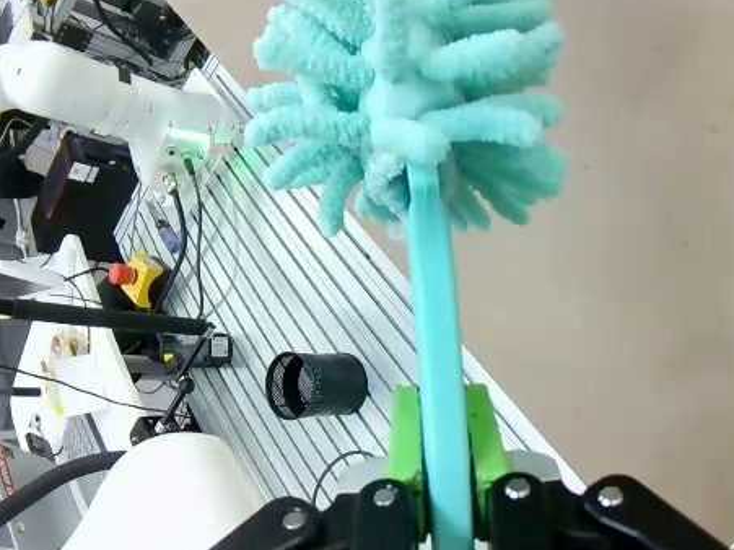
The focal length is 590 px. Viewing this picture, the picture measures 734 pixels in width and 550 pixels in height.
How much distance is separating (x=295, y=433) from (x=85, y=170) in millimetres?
1766

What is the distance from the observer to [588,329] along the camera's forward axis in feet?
1.387

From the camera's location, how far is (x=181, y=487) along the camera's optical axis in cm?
33.8

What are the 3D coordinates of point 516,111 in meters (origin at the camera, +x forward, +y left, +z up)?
(0.137, -0.037, 0.040)

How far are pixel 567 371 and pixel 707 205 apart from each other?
16.5 centimetres

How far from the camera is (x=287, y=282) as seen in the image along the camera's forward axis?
84.6 centimetres

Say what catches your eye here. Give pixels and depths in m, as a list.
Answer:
- turquoise fluffy duster [415,23]: 0.137 m

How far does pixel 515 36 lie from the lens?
13.1 cm

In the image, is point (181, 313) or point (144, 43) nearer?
point (181, 313)

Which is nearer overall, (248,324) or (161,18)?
(248,324)

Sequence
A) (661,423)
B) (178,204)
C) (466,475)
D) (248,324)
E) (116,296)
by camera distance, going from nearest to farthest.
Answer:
(466,475), (661,423), (248,324), (178,204), (116,296)

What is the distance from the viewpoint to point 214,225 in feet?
3.197

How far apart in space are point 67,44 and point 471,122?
2.427 m

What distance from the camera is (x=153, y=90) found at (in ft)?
3.015

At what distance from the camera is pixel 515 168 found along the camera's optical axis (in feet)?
0.494

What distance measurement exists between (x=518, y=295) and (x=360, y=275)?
326mm

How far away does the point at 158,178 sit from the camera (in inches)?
39.01

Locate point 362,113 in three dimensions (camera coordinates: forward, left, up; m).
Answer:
(0.149, 0.002, 0.042)
